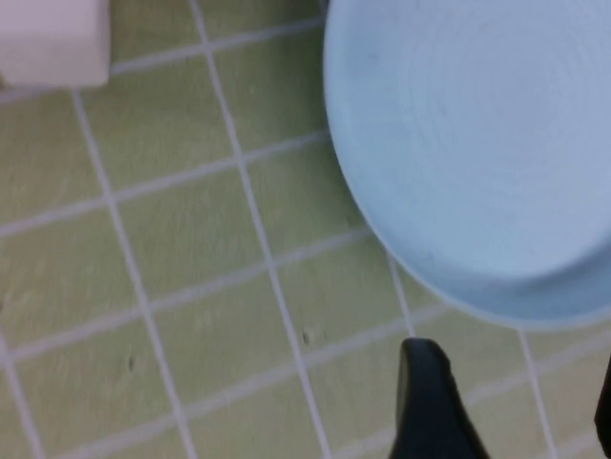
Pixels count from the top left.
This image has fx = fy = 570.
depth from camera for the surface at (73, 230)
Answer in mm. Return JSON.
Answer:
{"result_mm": 206}
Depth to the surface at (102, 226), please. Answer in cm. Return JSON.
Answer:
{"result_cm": 20.9}
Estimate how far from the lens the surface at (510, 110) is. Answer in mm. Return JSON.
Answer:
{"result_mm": 249}
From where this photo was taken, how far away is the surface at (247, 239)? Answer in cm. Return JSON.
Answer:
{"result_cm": 22.2}
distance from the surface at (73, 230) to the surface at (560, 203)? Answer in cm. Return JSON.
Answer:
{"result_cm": 20.2}
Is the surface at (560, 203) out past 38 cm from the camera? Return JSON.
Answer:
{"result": false}
